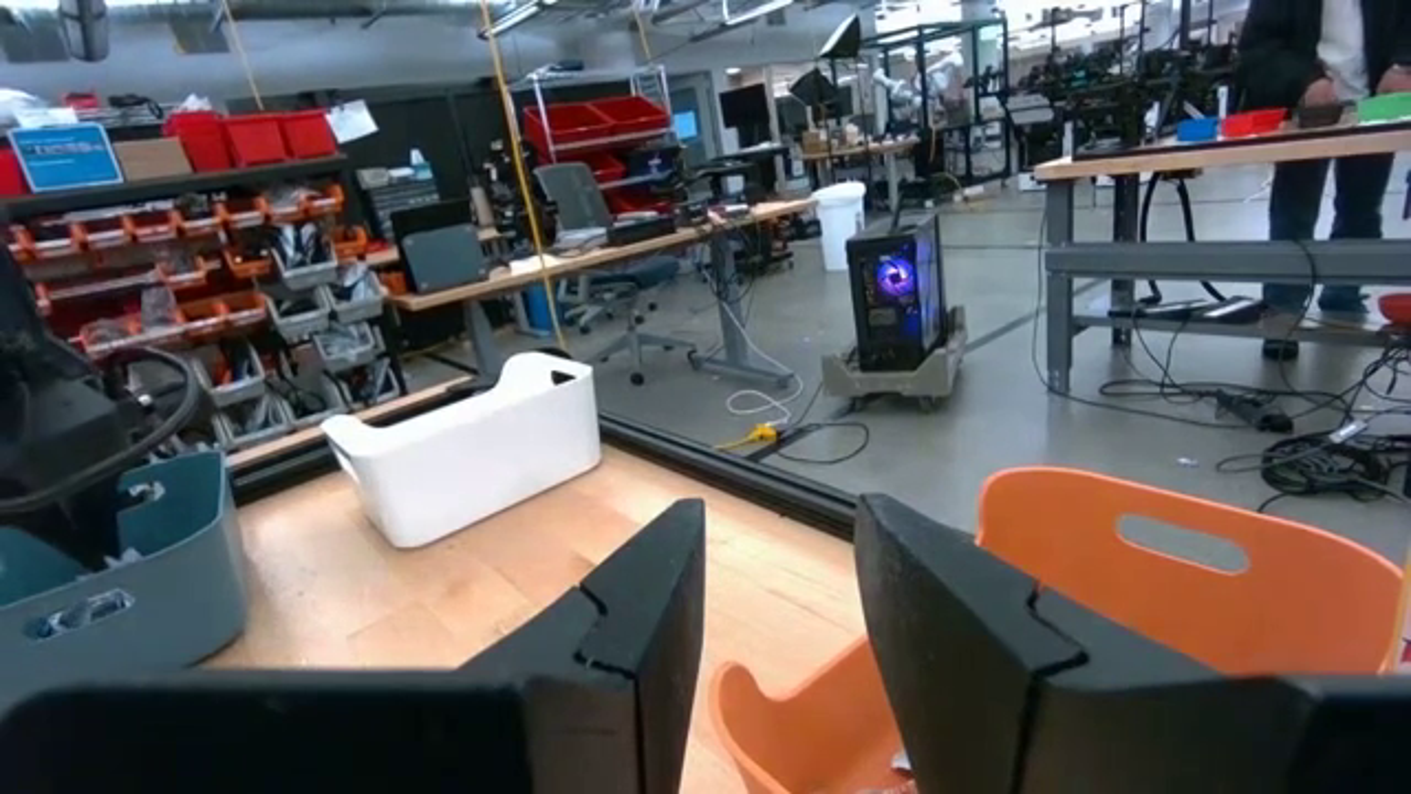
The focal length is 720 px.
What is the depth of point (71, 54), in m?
3.922
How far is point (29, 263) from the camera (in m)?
2.074
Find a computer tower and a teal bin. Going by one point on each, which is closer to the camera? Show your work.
Computer tower: pixel (894, 256), depth ≈ 258.2 cm
Teal bin: pixel (144, 616), depth ≈ 40.4 cm
Comparison: 40.4 < 258.2
Closer to the camera: teal bin
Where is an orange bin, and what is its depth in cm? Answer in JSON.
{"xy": [810, 739], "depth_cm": 26.3}
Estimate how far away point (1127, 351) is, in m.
2.907
